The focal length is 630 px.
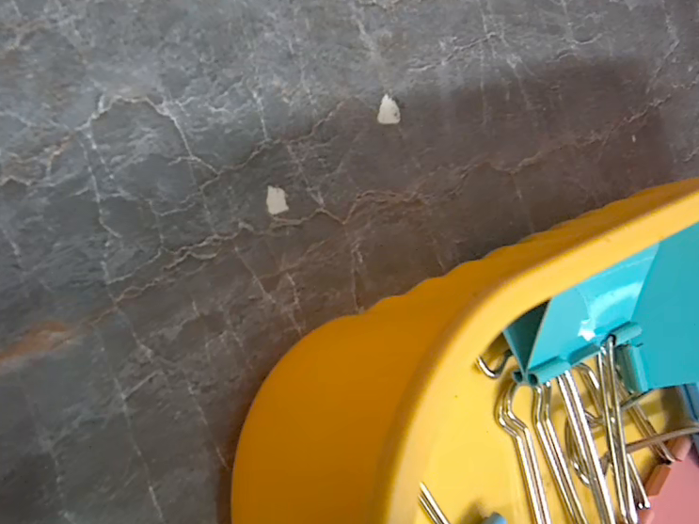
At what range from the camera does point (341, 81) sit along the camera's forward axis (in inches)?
7.10

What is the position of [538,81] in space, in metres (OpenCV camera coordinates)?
(0.061, -0.058, 0.239)

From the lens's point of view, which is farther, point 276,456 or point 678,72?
point 678,72

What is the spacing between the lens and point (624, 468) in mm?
227

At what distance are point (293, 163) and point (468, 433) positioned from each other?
93 mm

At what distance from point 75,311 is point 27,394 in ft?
0.06

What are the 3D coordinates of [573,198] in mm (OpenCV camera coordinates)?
(74, -21, 249)

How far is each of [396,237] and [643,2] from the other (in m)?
0.16

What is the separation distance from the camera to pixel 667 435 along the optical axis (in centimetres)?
25.2

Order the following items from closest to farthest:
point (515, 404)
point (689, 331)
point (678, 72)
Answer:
point (515, 404)
point (689, 331)
point (678, 72)

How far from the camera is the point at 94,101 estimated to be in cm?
13.2

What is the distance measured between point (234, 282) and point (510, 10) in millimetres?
138

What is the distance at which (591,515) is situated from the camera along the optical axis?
0.24 metres

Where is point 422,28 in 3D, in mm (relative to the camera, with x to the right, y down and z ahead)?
(20, -66, 202)

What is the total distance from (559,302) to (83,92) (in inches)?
5.69

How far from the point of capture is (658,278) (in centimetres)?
23.6

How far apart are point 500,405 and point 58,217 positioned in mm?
144

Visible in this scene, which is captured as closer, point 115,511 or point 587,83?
point 115,511

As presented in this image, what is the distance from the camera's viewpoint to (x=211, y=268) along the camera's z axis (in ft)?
0.49

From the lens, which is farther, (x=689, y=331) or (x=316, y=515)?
(x=689, y=331)

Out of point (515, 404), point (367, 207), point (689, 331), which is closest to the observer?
point (367, 207)

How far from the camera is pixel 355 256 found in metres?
0.18

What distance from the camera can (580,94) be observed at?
25.5 cm
